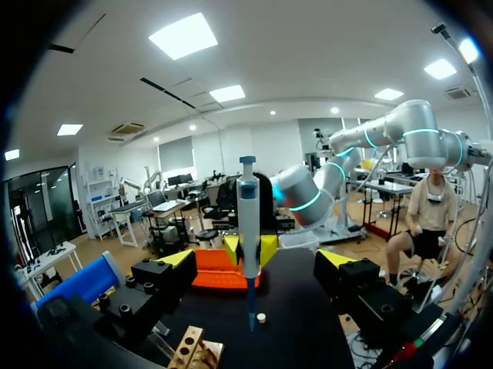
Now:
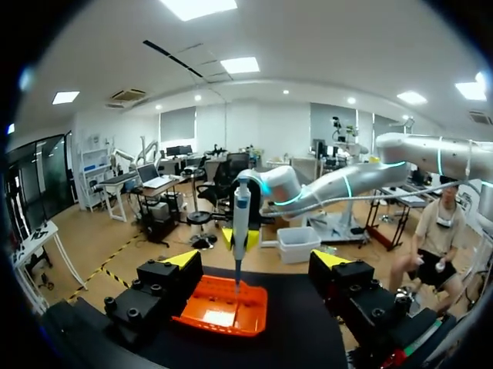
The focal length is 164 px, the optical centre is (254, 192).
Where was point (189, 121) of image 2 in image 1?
[186, 150]
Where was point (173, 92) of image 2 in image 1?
[170, 124]
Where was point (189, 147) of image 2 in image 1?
[189, 175]
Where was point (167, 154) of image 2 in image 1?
[169, 184]
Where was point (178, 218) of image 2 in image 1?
[187, 240]
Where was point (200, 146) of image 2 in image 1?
[200, 173]
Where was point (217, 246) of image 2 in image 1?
hidden
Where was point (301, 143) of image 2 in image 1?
[294, 159]
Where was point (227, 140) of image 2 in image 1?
[225, 165]
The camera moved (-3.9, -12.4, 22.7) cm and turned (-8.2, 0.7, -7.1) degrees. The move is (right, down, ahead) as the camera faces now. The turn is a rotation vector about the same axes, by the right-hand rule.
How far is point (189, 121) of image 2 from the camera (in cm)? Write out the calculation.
In image 1: (186, 150)
Lens distortion: too large to triangulate
Depth ~ 485.4 cm
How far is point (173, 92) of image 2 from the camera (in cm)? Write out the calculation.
In image 1: (170, 124)
Lens distortion: too large to triangulate
Depth ~ 307.9 cm
